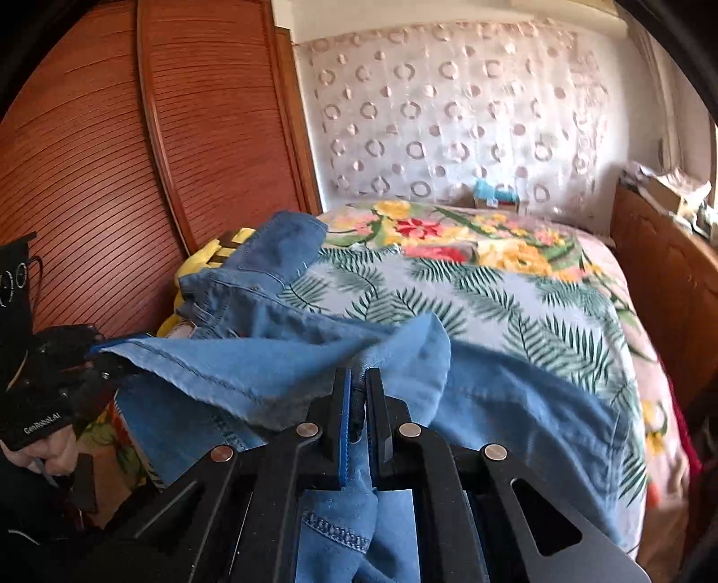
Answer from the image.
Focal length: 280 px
Camera distance of the spot at pixel (386, 241), in centimeters? Just the number. 103.6
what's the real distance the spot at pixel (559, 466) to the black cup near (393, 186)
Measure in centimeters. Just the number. black cup not visible
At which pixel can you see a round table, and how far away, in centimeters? not found
Give the pixel coordinates of a floral blanket. (471, 233)
